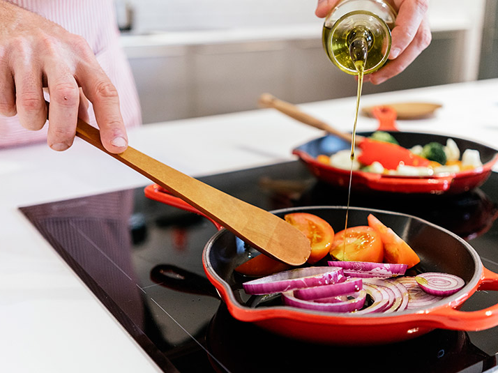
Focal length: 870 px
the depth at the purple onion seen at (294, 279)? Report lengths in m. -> 0.758m
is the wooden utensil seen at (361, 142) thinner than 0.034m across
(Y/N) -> N
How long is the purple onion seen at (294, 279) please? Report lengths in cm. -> 8.9cm
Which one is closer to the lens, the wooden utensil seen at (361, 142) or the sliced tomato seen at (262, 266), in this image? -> The sliced tomato
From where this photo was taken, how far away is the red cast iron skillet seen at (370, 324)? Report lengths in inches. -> 26.8in
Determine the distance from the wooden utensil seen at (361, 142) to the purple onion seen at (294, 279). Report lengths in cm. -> 49.6cm
